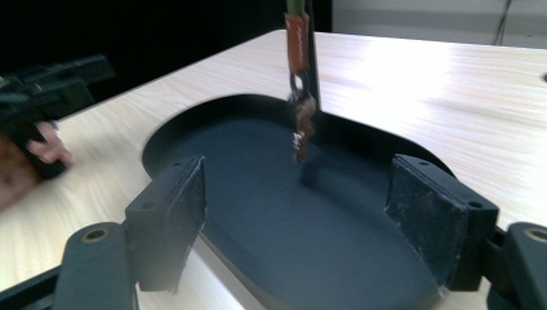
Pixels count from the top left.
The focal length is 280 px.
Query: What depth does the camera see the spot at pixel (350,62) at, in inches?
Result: Around 17.4in
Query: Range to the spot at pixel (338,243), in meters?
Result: Around 0.185m
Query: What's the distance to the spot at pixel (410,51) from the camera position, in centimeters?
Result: Around 43.8cm
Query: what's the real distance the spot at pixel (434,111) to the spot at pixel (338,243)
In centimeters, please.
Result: Around 19.5cm
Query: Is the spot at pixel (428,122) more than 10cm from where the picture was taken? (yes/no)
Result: Yes
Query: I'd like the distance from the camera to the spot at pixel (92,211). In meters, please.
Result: Around 0.260m
